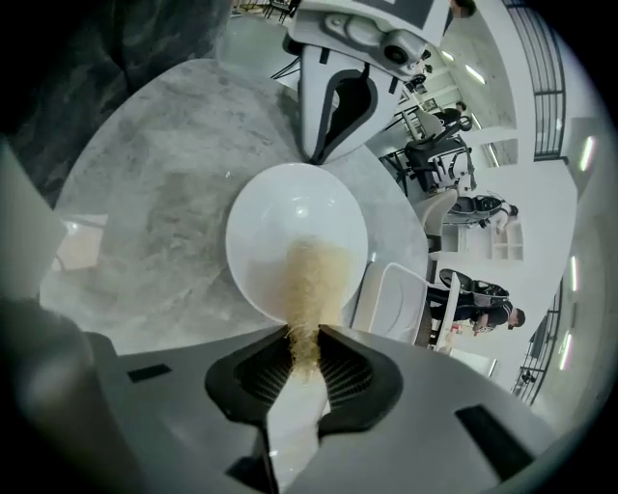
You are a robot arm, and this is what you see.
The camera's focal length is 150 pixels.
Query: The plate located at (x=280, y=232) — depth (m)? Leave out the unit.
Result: 0.124
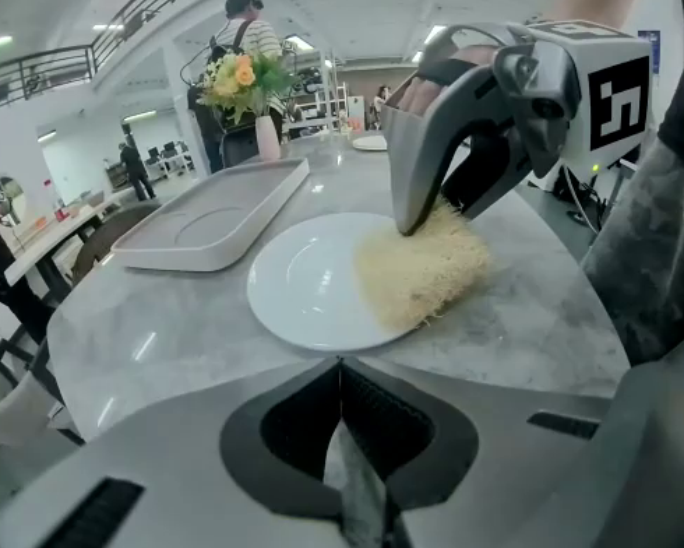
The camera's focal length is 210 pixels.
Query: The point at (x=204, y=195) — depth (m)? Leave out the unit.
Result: 0.340
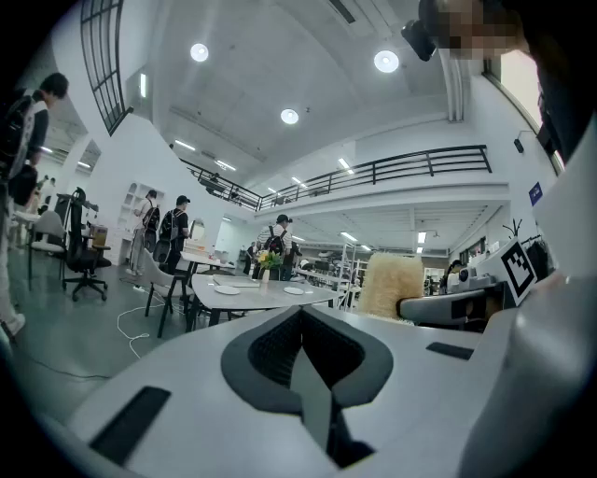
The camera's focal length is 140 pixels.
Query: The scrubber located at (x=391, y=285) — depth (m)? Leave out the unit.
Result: 0.146
